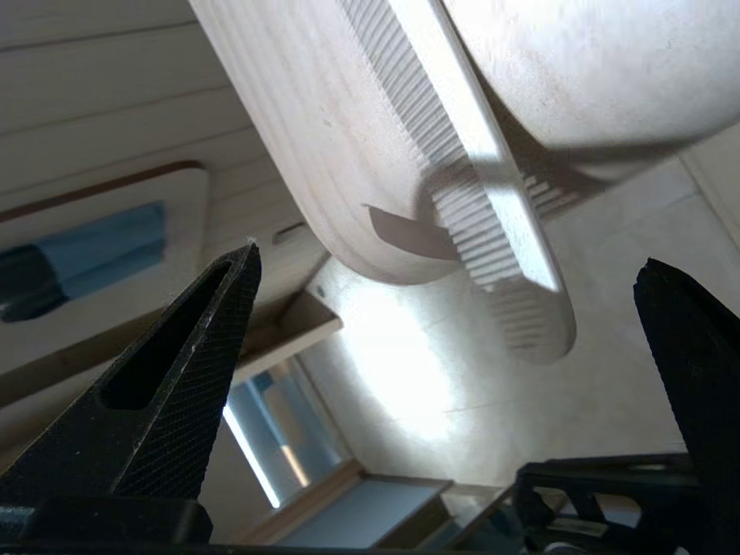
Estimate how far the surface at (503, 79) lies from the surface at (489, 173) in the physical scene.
A straight line from the surface at (489, 173) to the surface at (503, 79) would be 1.9 centimetres long.
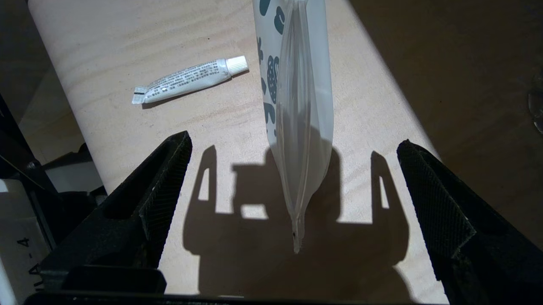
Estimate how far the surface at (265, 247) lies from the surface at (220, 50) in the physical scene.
A straight line from the surface at (220, 50) to the surface at (265, 247) would be 13.0 centimetres long.
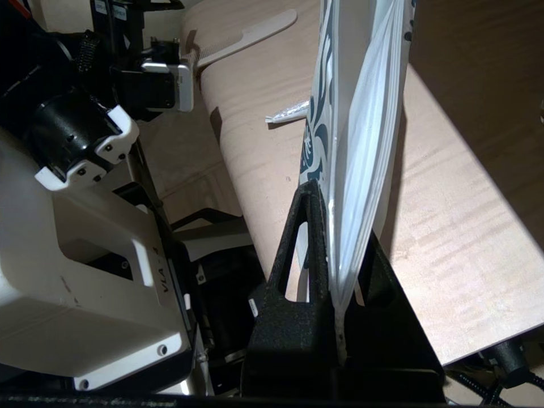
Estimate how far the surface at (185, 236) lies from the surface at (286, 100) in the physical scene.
A straight line from the surface at (286, 100) to the surface at (185, 236) would be 66.0 centimetres long.
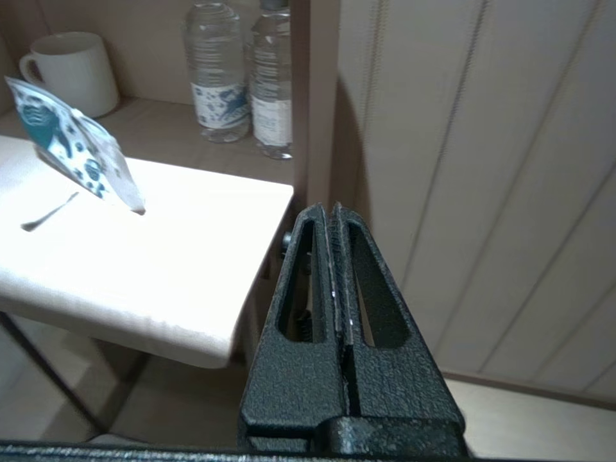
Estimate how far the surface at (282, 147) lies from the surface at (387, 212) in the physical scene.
A straight line from the surface at (387, 212) to the surface at (282, 147) would be 28.3 centimetres long.
